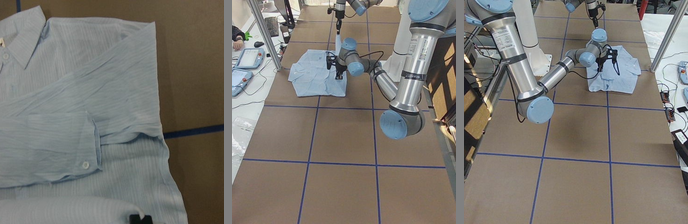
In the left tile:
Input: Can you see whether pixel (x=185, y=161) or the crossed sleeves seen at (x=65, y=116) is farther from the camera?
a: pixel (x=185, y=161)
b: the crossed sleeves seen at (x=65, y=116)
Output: b
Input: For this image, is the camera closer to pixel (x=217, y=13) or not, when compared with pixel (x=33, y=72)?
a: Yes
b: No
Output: a
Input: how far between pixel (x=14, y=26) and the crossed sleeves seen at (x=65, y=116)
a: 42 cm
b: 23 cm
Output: b
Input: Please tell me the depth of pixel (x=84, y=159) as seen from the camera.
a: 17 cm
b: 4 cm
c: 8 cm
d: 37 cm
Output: d
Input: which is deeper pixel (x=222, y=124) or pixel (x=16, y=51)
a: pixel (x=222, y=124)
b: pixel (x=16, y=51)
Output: b
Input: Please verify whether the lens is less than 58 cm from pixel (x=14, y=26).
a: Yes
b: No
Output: a
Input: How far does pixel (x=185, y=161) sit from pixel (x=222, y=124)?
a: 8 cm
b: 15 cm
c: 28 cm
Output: a
